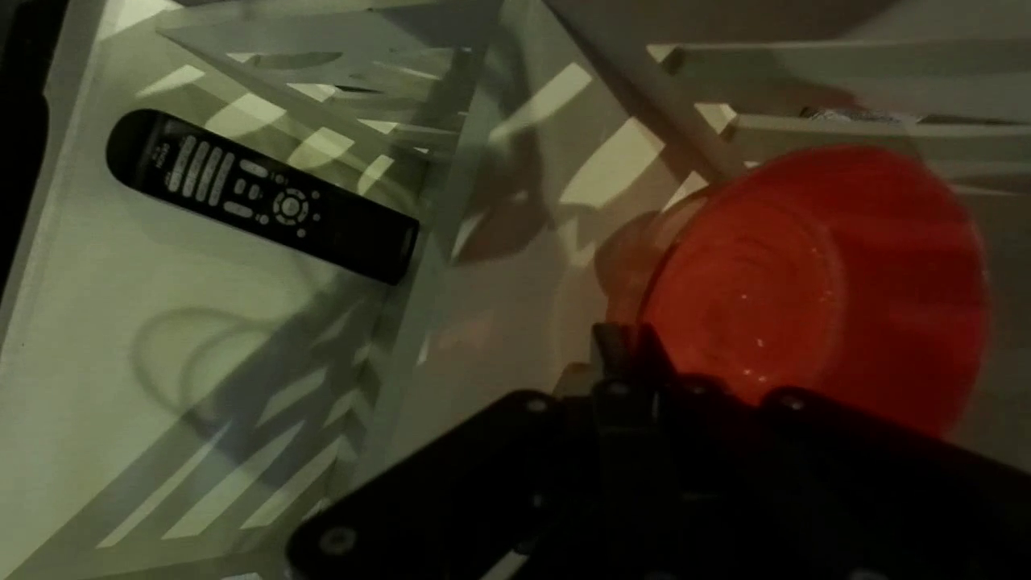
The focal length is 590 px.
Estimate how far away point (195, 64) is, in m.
0.378
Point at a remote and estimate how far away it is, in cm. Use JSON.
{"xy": [266, 192], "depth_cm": 40.6}
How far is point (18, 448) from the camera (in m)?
0.366
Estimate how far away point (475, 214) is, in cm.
17.2
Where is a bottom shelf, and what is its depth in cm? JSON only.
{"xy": [88, 362], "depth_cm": 38.0}
